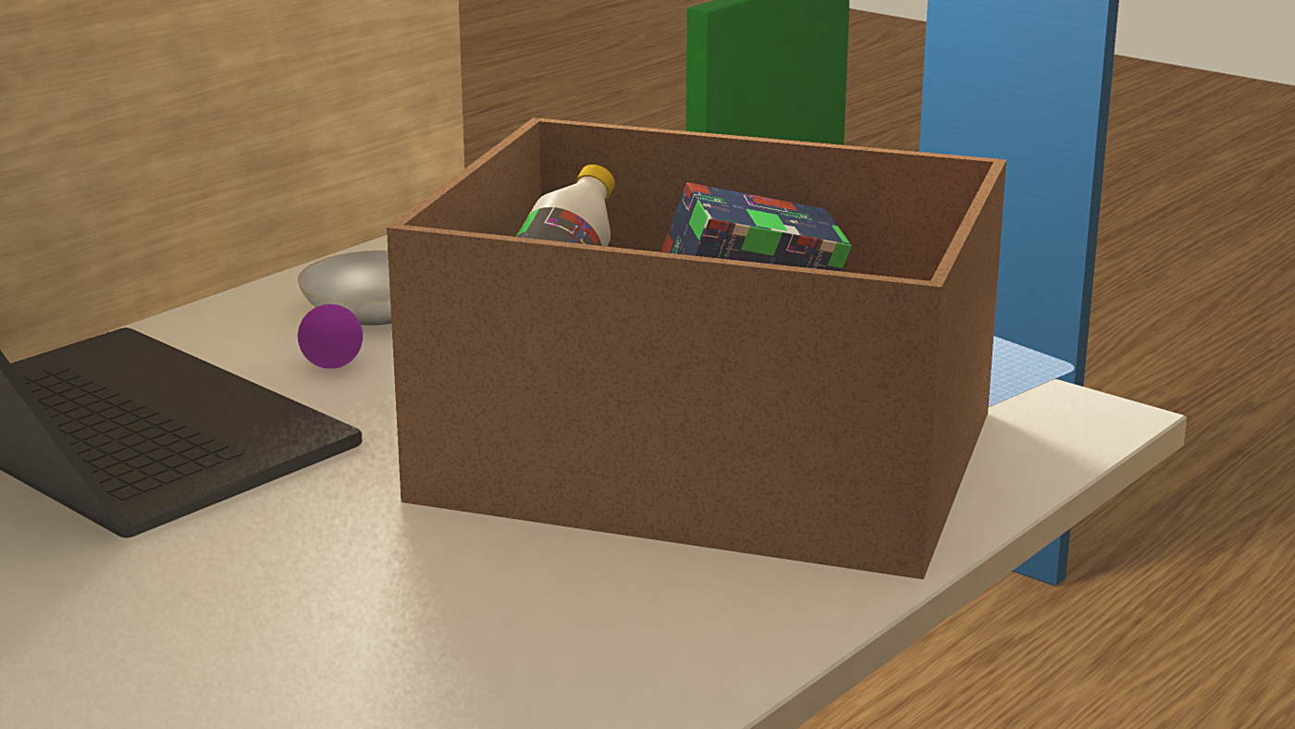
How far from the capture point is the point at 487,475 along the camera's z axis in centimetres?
149.6

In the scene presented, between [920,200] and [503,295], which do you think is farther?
[920,200]

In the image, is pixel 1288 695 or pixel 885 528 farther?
pixel 1288 695

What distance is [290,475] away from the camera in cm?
157.3

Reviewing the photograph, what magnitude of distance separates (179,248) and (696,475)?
2.226 feet

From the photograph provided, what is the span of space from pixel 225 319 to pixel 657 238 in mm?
442

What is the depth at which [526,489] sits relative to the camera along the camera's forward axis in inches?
58.68

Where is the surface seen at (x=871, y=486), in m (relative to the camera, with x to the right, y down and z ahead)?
(0.156, 0.085, 1.403)

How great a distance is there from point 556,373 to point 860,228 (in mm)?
333

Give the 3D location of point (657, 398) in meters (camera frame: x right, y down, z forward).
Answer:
(0.007, 0.024, 1.429)

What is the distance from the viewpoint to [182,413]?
5.417ft

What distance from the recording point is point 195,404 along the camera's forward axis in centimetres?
166.8

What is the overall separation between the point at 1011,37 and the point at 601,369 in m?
1.715

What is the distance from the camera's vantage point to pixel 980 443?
5.340ft

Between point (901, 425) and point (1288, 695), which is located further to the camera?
point (1288, 695)

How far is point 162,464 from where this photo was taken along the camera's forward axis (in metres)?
1.562

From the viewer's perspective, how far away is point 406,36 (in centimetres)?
205.0
